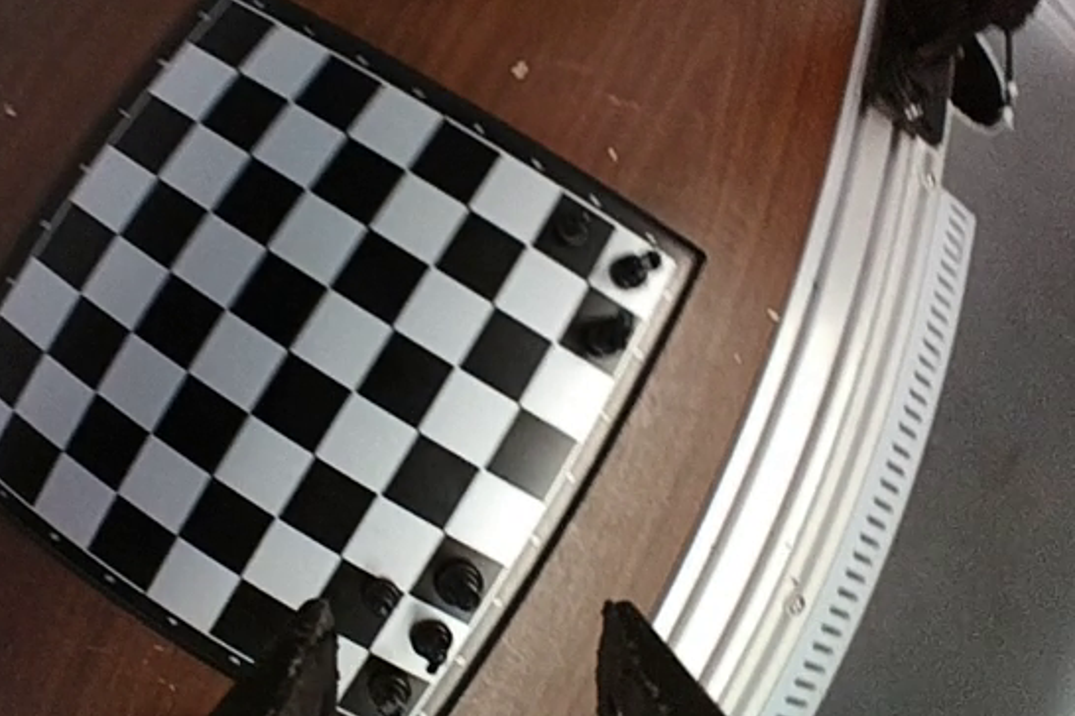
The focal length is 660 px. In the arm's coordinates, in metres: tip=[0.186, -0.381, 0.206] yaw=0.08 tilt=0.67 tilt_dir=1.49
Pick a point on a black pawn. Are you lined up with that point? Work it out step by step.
Black pawn: pixel (459, 585)
Where the gripper would land if lowered vertically: (414, 515)
Error right in the image ~ 0.020 m
Error up in the image ~ -0.031 m
Image right, in the arm's axes = (cos(yaw), sin(yaw)) = (cos(0.08), sin(0.08)) = (0.997, 0.080)
Image up, in the arm's axes = (-sin(yaw), cos(yaw)) = (-0.080, 0.997)
Move = error right * image right + error up * image up = 0.020 * (0.997, 0.080) + (-0.031) * (-0.080, 0.997) = (0.022, -0.029) m
Target = tip + move = (0.186, -0.381) + (0.022, -0.029) = (0.208, -0.410) m
Length of the move = sqrt(0.022**2 + (-0.029)**2) = 0.036 m
Lined up (within 0.02 m)? 0.036 >= 0.02, so no
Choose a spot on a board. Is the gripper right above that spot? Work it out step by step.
Board: pixel (316, 345)
Where the gripper would land if lowered vertically: (414, 515)
Error right in the image ~ -0.043 m
Error up in the image ~ 0.070 m
Image right, in the arm's axes = (cos(yaw), sin(yaw)) = (cos(0.08), sin(0.08)) = (0.997, 0.080)
Image up, in the arm's axes = (-sin(yaw), cos(yaw)) = (-0.080, 0.997)
Move = error right * image right + error up * image up = -0.043 * (0.997, 0.080) + 0.070 * (-0.080, 0.997) = (-0.048, 0.066) m
Target = tip + move = (0.186, -0.381) + (-0.048, 0.066) = (0.138, -0.315) m
Length of the move = sqrt((-0.048)**2 + 0.066**2) = 0.082 m
Lined up (within 0.02 m)? 0.082 >= 0.02, so no
